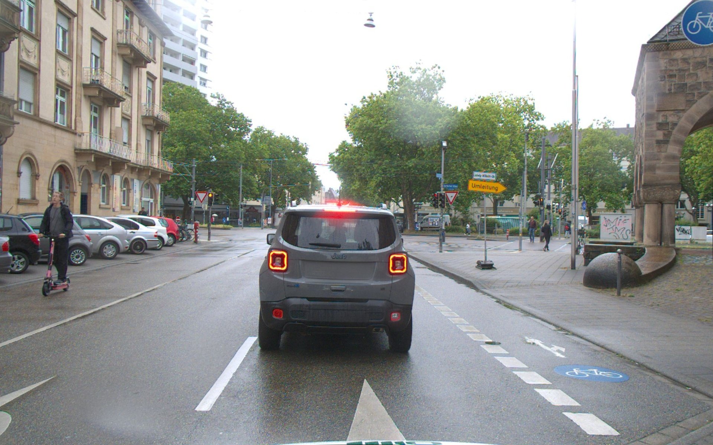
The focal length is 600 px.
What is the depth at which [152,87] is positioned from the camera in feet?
151

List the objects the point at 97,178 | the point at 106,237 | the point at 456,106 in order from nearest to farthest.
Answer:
the point at 106,237 < the point at 97,178 < the point at 456,106

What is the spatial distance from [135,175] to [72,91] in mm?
10663

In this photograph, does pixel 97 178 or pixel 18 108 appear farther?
pixel 97 178

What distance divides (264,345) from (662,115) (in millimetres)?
16777

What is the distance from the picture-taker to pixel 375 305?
637cm

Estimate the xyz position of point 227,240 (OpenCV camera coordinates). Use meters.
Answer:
(-9.69, 1.48, 43.20)

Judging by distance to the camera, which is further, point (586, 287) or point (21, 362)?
point (586, 287)

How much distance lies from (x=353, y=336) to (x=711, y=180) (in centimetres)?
7148

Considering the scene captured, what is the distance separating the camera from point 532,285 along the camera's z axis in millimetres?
14299

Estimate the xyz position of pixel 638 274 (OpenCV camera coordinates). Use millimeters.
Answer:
(6255, 1210, 13597)

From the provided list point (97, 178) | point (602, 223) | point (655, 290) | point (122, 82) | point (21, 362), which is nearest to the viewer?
point (21, 362)

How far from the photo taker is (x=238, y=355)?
633cm

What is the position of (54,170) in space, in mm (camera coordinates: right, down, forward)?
(-15350, -2322, 29864)

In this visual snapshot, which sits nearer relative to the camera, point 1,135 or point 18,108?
point 1,135

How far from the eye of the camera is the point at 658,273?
47.5ft

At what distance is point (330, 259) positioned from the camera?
6219mm

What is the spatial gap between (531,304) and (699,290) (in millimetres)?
3898

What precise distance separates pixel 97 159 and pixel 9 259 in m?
23.2

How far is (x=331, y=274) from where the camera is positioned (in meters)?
6.42

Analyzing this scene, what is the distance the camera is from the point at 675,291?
1251cm

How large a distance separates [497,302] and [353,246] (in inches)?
248

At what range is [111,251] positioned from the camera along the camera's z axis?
21.7 m
